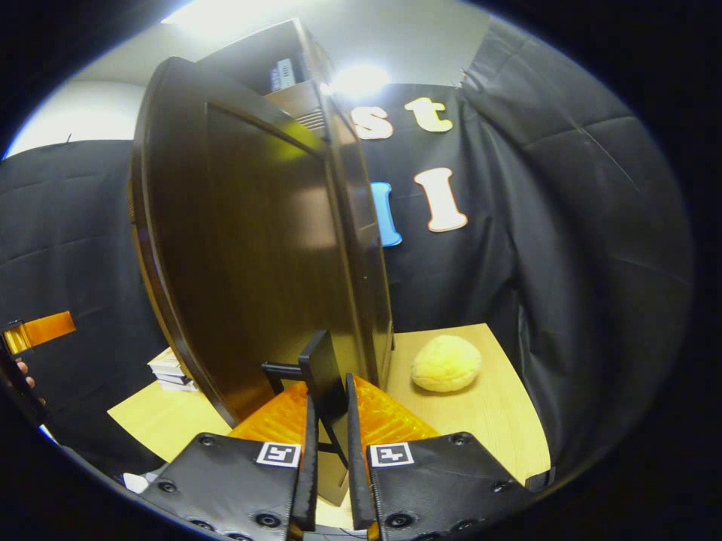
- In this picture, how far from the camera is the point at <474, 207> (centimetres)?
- 93.5 centimetres
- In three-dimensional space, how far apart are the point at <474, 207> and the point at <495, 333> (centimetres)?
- 61.7 centimetres
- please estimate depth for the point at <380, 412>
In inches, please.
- 3.8 inches
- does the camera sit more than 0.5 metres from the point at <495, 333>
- yes
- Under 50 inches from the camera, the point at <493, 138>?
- yes
